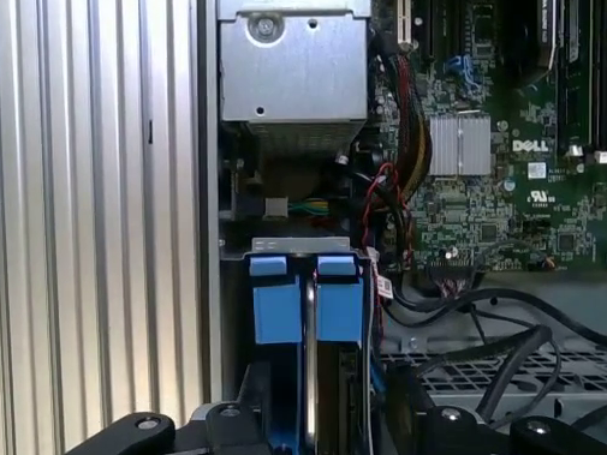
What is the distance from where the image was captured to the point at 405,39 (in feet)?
1.112

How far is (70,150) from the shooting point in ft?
1.206

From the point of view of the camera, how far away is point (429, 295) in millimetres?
358

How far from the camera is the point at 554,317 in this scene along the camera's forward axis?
36.1 cm

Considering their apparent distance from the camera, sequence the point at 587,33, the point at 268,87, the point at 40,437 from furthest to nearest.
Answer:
the point at 40,437, the point at 587,33, the point at 268,87

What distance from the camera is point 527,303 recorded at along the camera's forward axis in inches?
14.35

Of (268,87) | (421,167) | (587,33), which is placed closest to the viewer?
(268,87)

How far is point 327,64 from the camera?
20.4 centimetres

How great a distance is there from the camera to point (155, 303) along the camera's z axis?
372 millimetres

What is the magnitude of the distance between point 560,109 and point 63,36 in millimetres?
381

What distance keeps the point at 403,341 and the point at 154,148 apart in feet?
0.804

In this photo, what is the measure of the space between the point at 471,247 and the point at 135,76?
289 millimetres

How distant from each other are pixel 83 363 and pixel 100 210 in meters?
0.121

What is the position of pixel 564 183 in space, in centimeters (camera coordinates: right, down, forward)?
(19.3, -3.3, 35.6)

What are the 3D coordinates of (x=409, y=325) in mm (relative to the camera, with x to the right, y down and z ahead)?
(79, 74, 359)

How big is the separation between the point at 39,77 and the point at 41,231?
120 millimetres

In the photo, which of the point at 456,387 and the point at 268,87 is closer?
the point at 268,87

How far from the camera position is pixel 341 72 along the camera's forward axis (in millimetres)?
204

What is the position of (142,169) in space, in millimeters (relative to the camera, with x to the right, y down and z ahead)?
(-127, -45, 371)

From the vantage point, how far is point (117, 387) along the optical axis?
369 mm

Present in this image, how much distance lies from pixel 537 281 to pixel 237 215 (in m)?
0.259
